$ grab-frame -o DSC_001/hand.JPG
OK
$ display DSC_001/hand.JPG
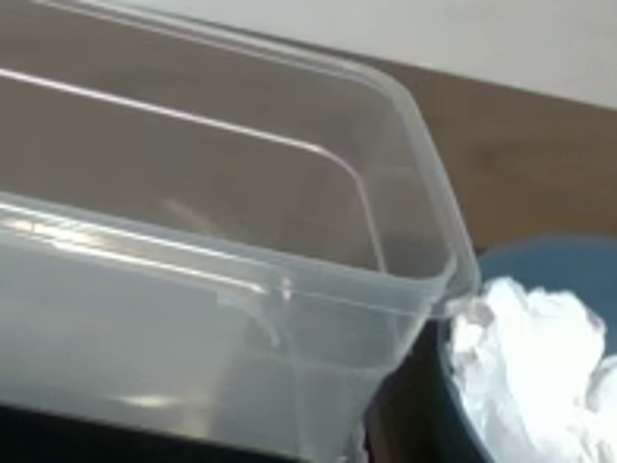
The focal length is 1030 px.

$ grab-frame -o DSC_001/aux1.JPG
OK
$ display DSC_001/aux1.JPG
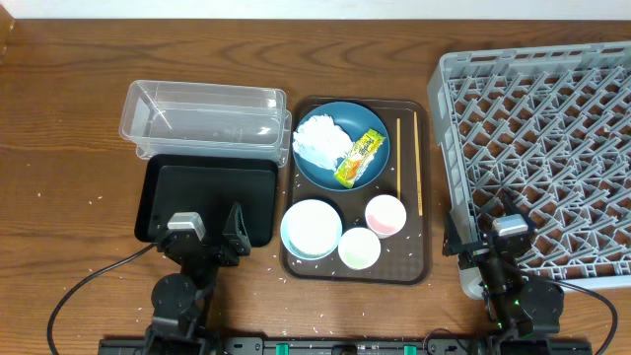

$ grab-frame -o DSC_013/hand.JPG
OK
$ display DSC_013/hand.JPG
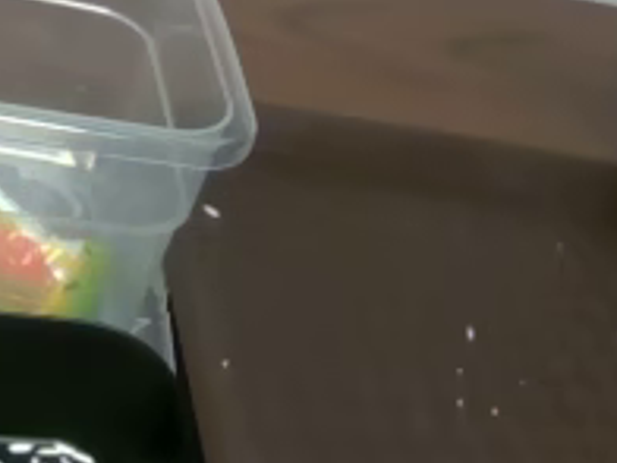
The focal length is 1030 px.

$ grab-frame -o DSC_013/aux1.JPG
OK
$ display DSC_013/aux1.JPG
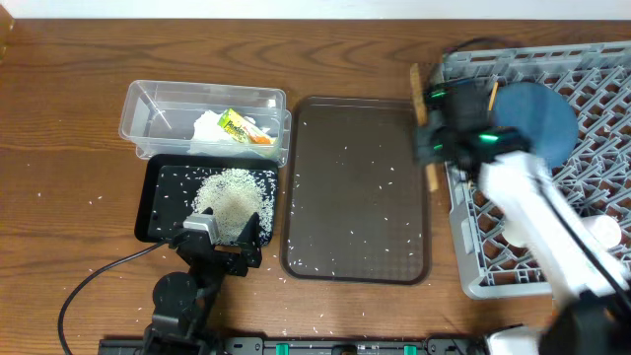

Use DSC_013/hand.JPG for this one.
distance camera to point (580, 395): 0.39 m.
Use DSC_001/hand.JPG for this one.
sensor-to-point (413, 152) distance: 0.32 m.
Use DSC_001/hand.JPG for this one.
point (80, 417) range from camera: 0.27 m.
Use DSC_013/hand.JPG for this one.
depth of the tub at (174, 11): 0.32 m.
